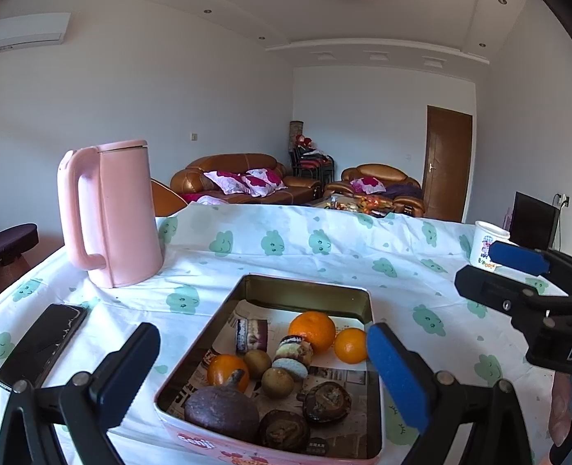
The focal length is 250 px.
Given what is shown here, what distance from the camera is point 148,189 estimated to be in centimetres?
33.9

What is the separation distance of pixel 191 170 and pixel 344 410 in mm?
2720

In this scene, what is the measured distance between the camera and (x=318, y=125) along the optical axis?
447.5 centimetres

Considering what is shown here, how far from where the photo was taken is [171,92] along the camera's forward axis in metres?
2.27

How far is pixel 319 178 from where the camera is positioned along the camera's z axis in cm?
415.6

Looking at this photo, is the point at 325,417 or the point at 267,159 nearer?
the point at 325,417

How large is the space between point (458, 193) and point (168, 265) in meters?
4.61

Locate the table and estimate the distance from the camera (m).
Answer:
(311, 252), 0.467 m

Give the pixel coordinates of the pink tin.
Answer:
[270,459]

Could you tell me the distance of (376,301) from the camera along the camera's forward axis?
324mm

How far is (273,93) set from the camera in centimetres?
395.8

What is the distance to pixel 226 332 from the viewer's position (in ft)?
0.78

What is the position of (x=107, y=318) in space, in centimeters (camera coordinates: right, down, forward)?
(-21.0, 9.8, 22.9)

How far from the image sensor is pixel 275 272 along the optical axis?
0.36m

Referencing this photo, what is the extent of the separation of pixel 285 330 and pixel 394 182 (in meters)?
3.96

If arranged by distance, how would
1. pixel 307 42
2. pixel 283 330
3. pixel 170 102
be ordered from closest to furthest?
1. pixel 283 330
2. pixel 170 102
3. pixel 307 42

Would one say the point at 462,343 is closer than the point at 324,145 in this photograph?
Yes

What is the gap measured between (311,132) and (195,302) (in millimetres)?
4767

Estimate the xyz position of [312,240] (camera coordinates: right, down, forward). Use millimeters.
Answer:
(50, 15, 484)
